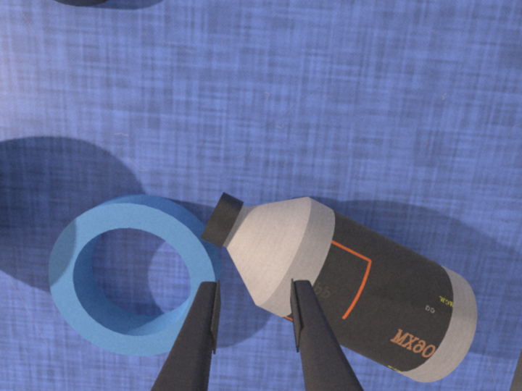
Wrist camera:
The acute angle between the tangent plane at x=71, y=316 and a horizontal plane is 0 degrees.
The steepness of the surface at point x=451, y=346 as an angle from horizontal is 8 degrees.
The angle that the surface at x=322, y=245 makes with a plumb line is 52 degrees.
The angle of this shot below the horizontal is 77 degrees.
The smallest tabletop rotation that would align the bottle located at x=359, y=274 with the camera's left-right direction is 27 degrees.
